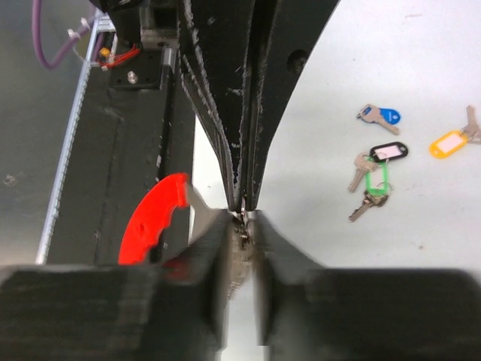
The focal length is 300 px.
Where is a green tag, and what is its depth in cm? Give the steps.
Pixel: (376, 178)
Edges: (366, 180), (387, 178)
Span in the image = sqrt((387 - 366)^2 + (180 - 178)^2) = 21 px
True span: about 2.4 cm
Distance = focal length * true span / span in the image = 300 * 2.4 / 21 = 34.3 cm
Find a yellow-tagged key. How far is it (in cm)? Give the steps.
Pixel: (452, 142)
Edges: (443, 136), (453, 152)
Span in the image = sqrt((453 - 443)^2 + (152 - 136)^2) = 19 px
True span: about 2.2 cm
Distance = focal length * true span / span in the image = 300 * 2.2 / 19 = 34.7 cm
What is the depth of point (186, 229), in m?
0.33
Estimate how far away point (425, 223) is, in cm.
31.3
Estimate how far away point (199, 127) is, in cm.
37.6
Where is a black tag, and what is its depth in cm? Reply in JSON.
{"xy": [393, 150], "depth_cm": 34.1}
